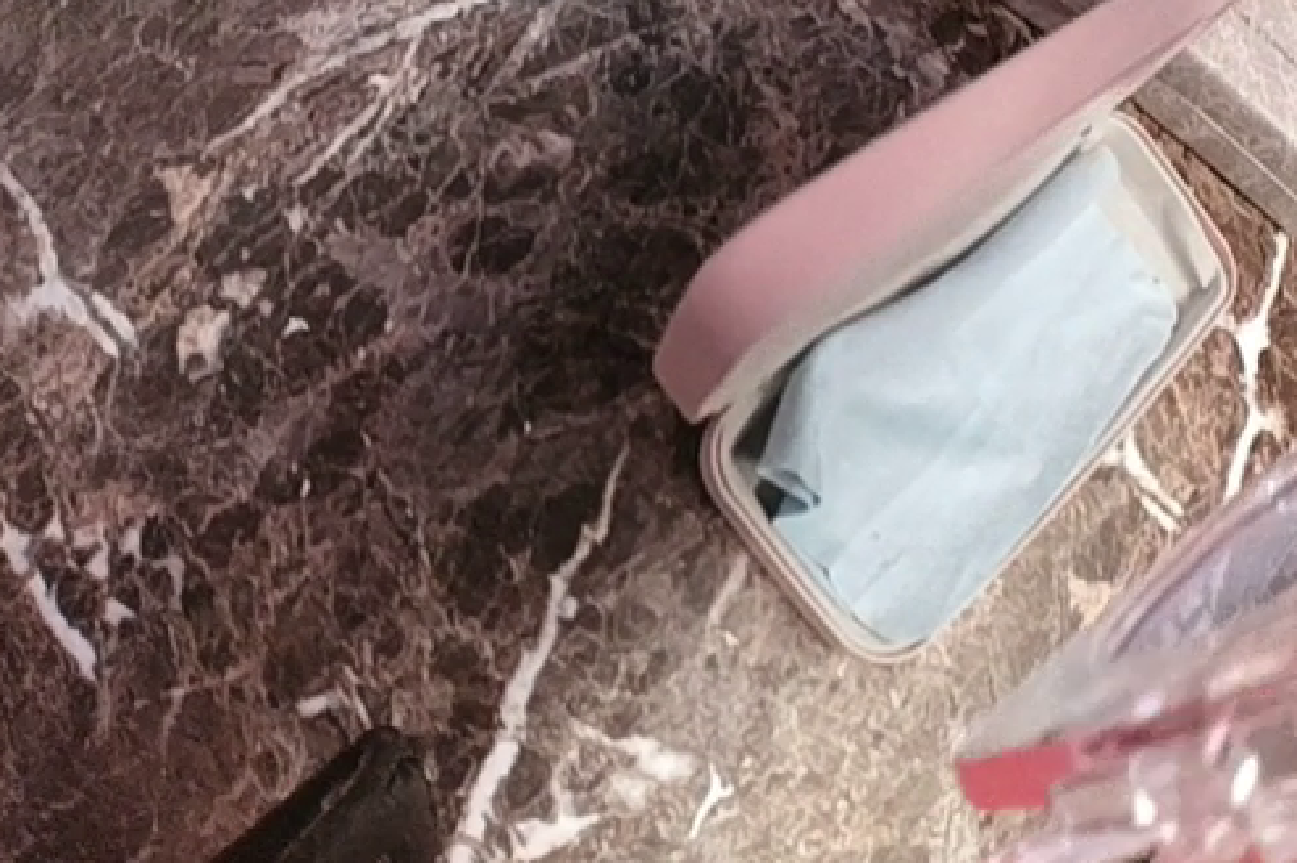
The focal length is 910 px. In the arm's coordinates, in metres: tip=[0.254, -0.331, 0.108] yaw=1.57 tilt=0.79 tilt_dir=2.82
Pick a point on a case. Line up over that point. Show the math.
Case: pixel (932, 188)
Spot straight below the gripper: (631, 691)
Offset right in the picture ≈ 0.032 m
Offset up in the picture ≈ 0.081 m
Picture right, in the arm's axes = (cos(yaw), sin(yaw)) = (cos(1.57), sin(1.57)) = (0.001, 1.000)
Picture up, in the arm's axes = (-sin(yaw), cos(yaw)) = (-1.000, 0.001)
Move = offset right · picture right + offset up · picture up = 0.032 · (0.001, 1.000) + 0.081 · (-1.000, 0.001) = (-0.081, 0.032) m
Goal = tip + move = (0.254, -0.331) + (-0.081, 0.032) = (0.173, -0.299) m
Length of the move = √((-0.081)² + 0.032²) = 0.087 m
Lined up to begin with (within 0.02 m)? 0.087 ≥ 0.02, so no
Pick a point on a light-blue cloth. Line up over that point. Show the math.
Light-blue cloth: pixel (932, 424)
Spot straight below the gripper: (631, 691)
Offset right in the picture ≈ 0.068 m
Offset up in the picture ≈ 0.059 m
Picture right, in the arm's axes = (cos(yaw), sin(yaw)) = (cos(1.57), sin(1.57)) = (0.001, 1.000)
Picture up, in the arm's axes = (-sin(yaw), cos(yaw)) = (-1.000, 0.001)
Move = offset right · picture right + offset up · picture up = 0.068 · (0.001, 1.000) + 0.059 · (-1.000, 0.001) = (-0.059, 0.068) m
Goal = tip + move = (0.254, -0.331) + (-0.059, 0.068) = (0.195, -0.263) m
Length of the move = √((-0.059)² + 0.068²) = 0.090 m
Lined up to begin with (within 0.02 m)? 0.090 ≥ 0.02, so no
